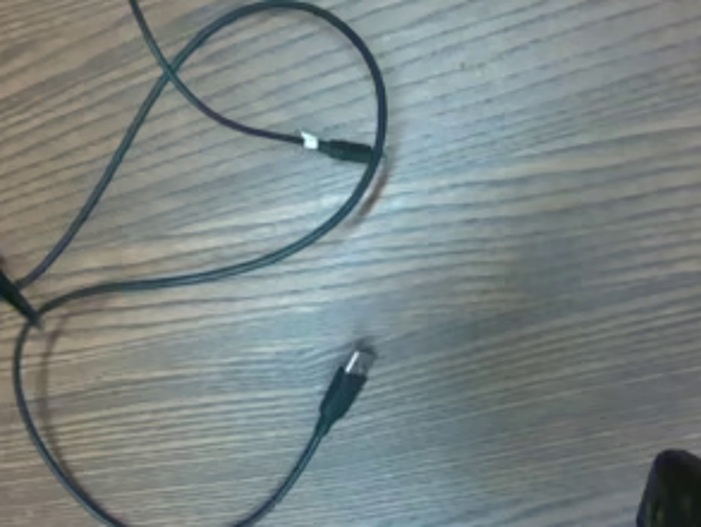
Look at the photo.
Range to the spot at (422, 477)?
1. 39.6 cm
2. 60.3 cm
1.
Estimate the camera's range to the spot at (77, 135).
1. 11.1 cm
2. 40.3 cm
3. 17.0 cm
4. 26.2 cm
2.
The spot at (314, 338) is how far from the camera?
1. 136.1 cm
2. 39.7 cm
3. 90.3 cm
4. 59.9 cm
2.
distance from camera to the spot at (541, 453)?
1. 58.2 cm
2. 39.0 cm
2.
What is the depth value of the spot at (599, 446)?
1. 9.1 cm
2. 18.8 cm
3. 4.4 cm
4. 38.7 cm
4.
Is distance camera to the spot at (551, 231) smaller than 20 cm?
1. Yes
2. No
2.
camera to the spot at (446, 10) distance pls
1. 26.5 cm
2. 38.0 cm
3. 78.3 cm
4. 54.5 cm
2.
